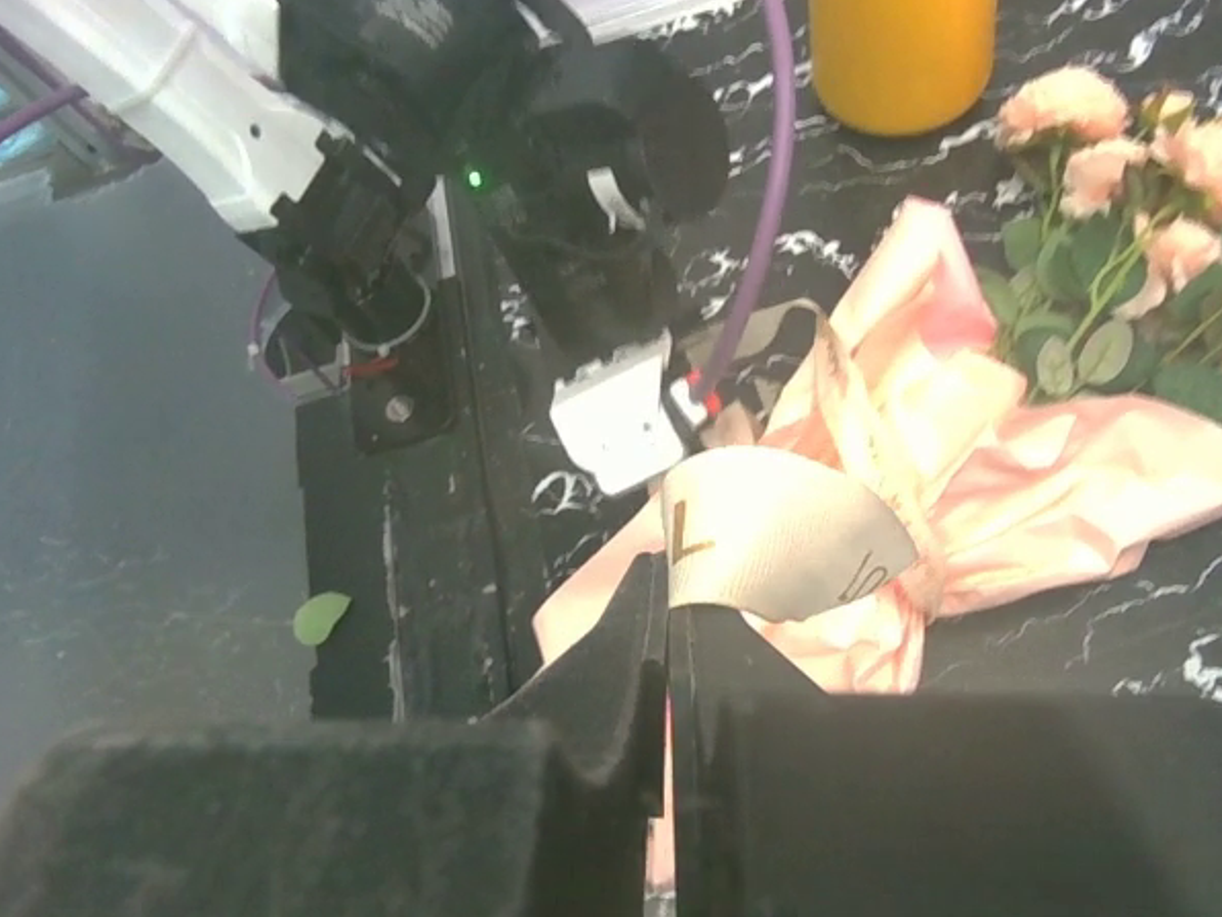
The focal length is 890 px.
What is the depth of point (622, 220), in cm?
35.5
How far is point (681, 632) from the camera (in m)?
0.104
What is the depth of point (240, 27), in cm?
32.4
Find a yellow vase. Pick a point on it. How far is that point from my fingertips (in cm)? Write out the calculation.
Where the fingertips would meet: pixel (673, 568), depth ~ 14.9 cm
Yellow vase: pixel (903, 5), depth ~ 51.3 cm
Ahead = object depth - fingertip depth = 51.3 - 14.9 = 36.4 cm
Right of the fingertips ~ 12.9 cm
Down from the fingertips ~ -28.0 cm
Distance = sqrt(ahead**2 + right**2 + down**2) = sqrt(36.4**2 + 12.9**2 + (-28.0)**2) = 47.7 cm
